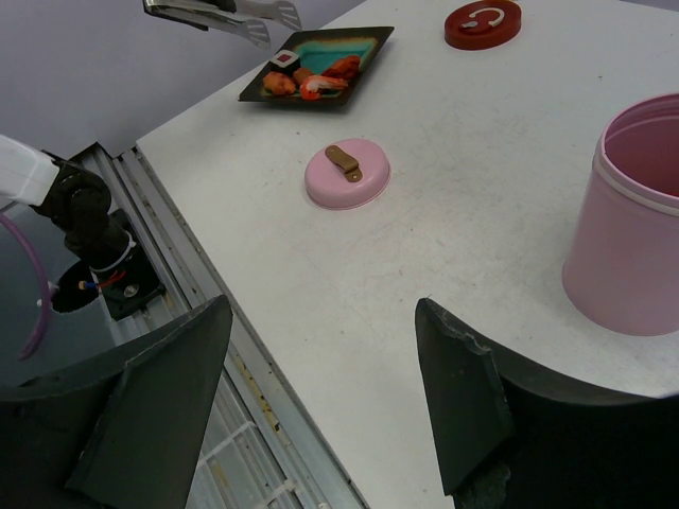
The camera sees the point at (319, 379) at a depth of 38.7 cm.
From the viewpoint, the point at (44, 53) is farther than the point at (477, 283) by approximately 23.9 cm.
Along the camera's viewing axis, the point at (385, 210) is 48.7 cm out.
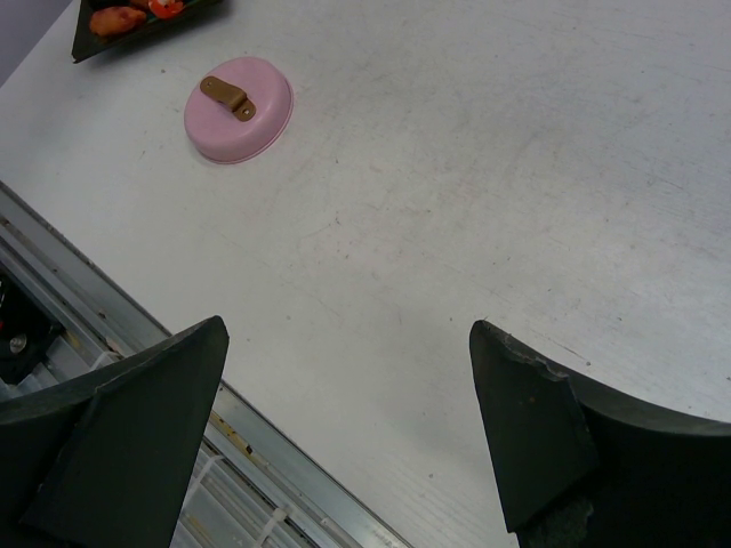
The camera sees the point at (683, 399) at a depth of 25.7 cm.
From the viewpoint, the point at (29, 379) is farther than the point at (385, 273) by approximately 7.9 cm.
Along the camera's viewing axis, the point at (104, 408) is 8.1 cm out.
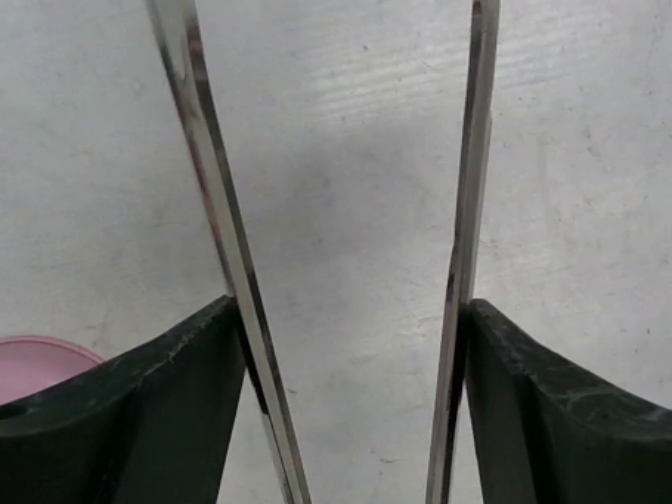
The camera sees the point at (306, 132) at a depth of 25.1 cm.
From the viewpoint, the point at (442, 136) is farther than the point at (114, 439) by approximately 17.0 cm.
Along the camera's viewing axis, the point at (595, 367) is 26.4 cm out.
